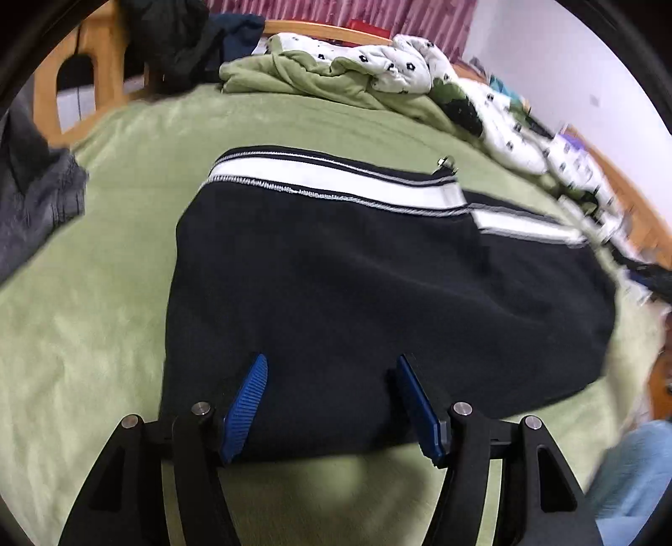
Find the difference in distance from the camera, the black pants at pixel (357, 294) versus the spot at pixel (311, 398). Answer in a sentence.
In this image, the black pants at pixel (357, 294) is behind the spot at pixel (311, 398) by roughly 0.035 m.
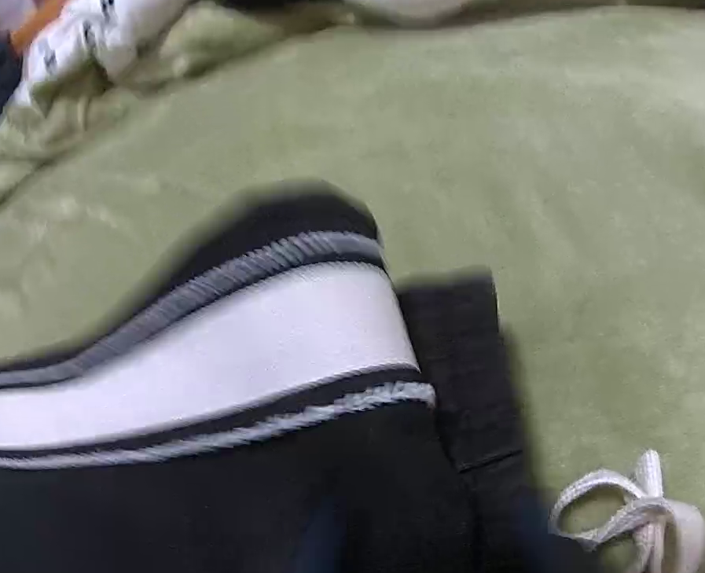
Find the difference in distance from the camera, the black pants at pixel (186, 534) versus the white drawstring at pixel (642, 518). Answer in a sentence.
In this image, the black pants at pixel (186, 534) is behind the white drawstring at pixel (642, 518) by roughly 0.029 m.
